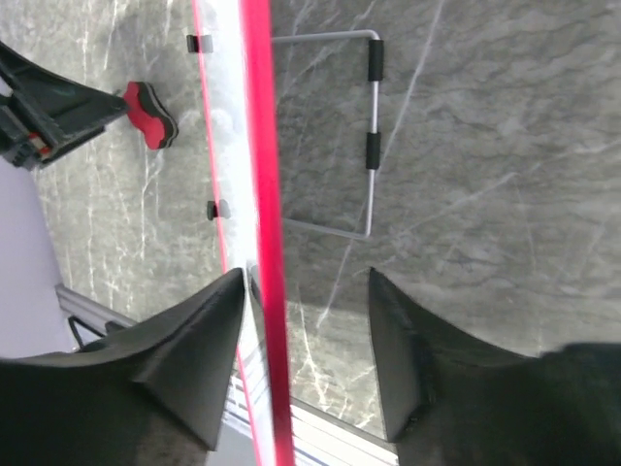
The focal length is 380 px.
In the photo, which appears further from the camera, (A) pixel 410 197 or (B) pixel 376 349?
(A) pixel 410 197

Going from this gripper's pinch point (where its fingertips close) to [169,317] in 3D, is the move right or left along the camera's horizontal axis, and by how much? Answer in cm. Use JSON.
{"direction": "left", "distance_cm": 3.2}

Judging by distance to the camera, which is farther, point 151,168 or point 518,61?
point 151,168

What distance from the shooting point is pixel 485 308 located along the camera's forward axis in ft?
0.895

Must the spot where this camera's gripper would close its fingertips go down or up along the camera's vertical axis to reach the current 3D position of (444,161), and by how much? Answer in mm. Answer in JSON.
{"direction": "up", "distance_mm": 66}

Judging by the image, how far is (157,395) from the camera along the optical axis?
7.0cm

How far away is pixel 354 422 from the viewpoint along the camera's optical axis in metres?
0.384

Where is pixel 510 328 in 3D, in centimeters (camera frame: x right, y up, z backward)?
(13.6, -6.9, -26.7)

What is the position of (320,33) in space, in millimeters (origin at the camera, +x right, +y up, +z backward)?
(2, 147, -282)

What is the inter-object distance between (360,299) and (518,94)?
7.74 inches

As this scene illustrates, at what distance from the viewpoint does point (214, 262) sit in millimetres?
437

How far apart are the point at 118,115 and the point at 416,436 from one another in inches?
15.43

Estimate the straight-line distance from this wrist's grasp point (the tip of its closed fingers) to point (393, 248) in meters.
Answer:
0.165

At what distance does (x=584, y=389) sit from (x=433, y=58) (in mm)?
250

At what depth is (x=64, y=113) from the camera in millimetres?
327

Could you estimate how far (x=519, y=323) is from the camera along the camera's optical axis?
26.2cm

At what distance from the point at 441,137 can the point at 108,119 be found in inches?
11.92

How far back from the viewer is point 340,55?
0.279m

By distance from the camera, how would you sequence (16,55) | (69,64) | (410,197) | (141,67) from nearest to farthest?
(410,197) < (16,55) < (141,67) < (69,64)

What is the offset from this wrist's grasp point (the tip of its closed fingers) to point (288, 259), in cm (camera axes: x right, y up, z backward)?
(-2.3, -0.9, -21.9)

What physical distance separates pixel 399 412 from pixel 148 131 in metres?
0.396

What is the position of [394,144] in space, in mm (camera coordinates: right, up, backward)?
(55, 63, -276)

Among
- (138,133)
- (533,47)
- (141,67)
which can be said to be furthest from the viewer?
(138,133)

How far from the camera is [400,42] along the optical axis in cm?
25.3

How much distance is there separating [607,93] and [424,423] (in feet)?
0.711

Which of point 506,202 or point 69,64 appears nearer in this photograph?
point 506,202

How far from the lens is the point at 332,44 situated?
0.280 m
